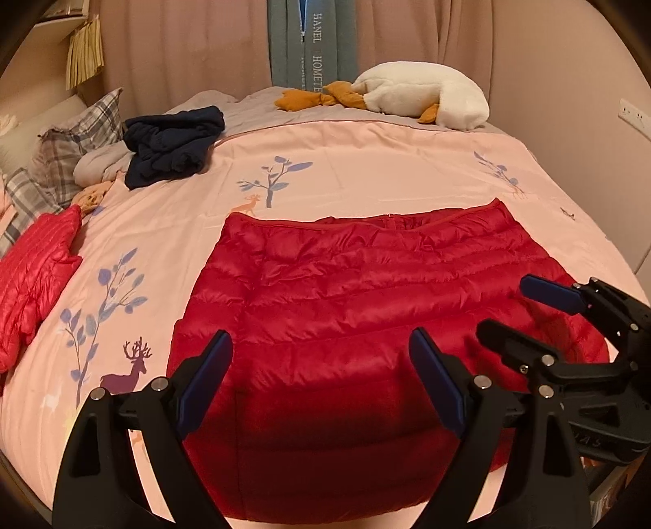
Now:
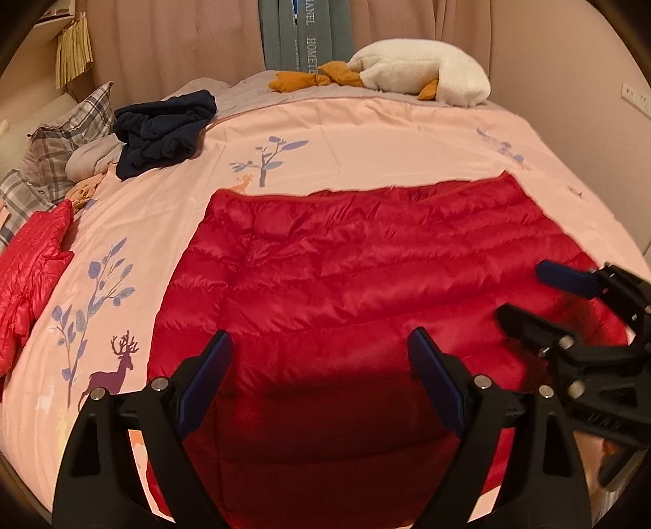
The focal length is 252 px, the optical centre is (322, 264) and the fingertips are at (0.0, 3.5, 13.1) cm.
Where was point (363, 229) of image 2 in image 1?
[362, 256]
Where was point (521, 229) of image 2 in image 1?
[504, 256]
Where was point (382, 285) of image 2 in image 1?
[378, 304]
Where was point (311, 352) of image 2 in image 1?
[318, 358]
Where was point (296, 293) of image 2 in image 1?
[305, 310]
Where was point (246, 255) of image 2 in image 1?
[259, 275]
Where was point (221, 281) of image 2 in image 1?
[239, 297]
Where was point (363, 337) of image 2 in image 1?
[362, 346]
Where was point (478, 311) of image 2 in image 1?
[460, 329]
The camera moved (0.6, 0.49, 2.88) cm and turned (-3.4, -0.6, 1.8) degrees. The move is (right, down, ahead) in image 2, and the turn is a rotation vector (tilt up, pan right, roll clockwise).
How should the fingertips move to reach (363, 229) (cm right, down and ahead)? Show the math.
Match in image 1: (362, 256)
Lens distortion: small
With the camera's turn undone = (362, 256) rotated by (3.4, 0.6, -1.8) degrees = (364, 240)
Parallax in y = 240 - 229 = 11 px
Pixels from centre = 240 - 264 = -24 px
Depth = (focal length · move down - pixels from centre · move ahead) / parallax = (252 · 0.49 - (-24) · 2.88) / 11 = (123.48 - (-69.12)) / 11 = 192.6 / 11 = 17.5 cm
Right of the camera = (x - centre x) · depth / focal length = (363 - 322) · 17.5 / 252 = 2.8 cm
Down from the camera = (y - centre y) · depth / focal length = (229 - 264) · 17.5 / 252 = -2.4 cm
From the fingertips = (right, down, depth) - fingertips = (2.8, -2.4, 17.5) - (0.0, 3.5, 13.1) = (2.8, -5.9, 4.4) cm
Would closing now pinch that exact spot? no
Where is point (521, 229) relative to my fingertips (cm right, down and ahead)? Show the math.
Match in image 1: (504, 256)
Lens distortion: too large to triangulate
Depth ≈ 17.0 cm
Right of the camera ≈ 17.6 cm
Down from the camera ≈ -3.1 cm
From the fingertips = (right, down, depth) - fingertips = (17.6, -3.1, 17.0) - (0.0, 3.5, 13.1) = (17.6, -6.6, 3.9) cm
Would closing now pinch that exact spot? no
